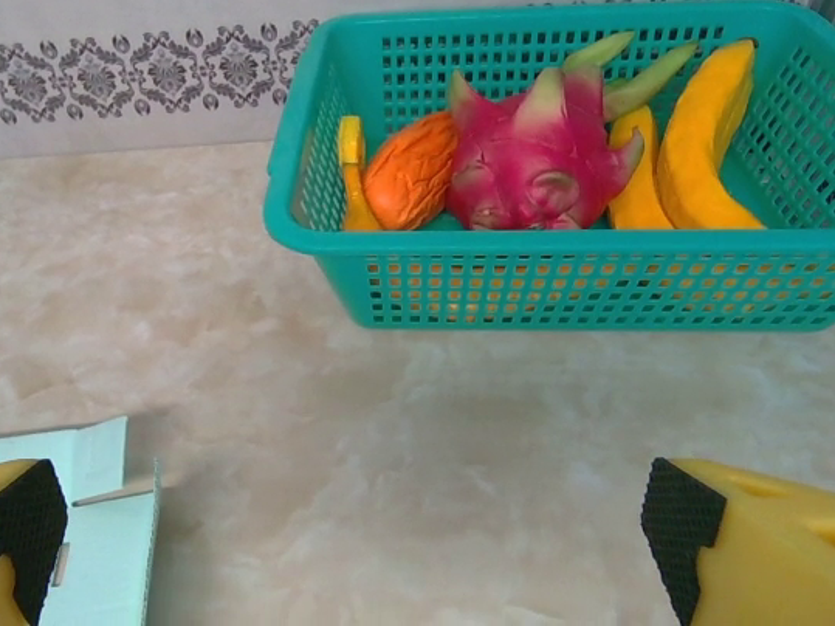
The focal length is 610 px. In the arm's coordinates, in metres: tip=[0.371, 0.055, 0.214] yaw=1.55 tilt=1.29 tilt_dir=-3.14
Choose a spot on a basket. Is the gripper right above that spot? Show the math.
Basket: at (380, 67)
Going straight down, the gripper lands: below the image
Offset right in the image ≈ 0.013 m
Offset up in the image ≈ 0.404 m
Image right, in the arm's axes = (cos(yaw), sin(yaw)) = (cos(1.55), sin(1.55)) = (0.021, 1.000)
Image up, in the arm's axes = (-sin(yaw), cos(yaw)) = (-1.000, 0.021)
Move = offset right · image right + offset up · image up = 0.013 · (0.021, 1.000) + 0.404 · (-1.000, 0.021) = (-0.404, 0.021) m
Goal = tip + move = (0.371, 0.055) + (-0.404, 0.021) = (-0.033, 0.076) m
Distance to move = √((-0.404)² + 0.021²) = 0.405 m
Lined up (within 0.02 m)? 0.405 ≥ 0.02, so no
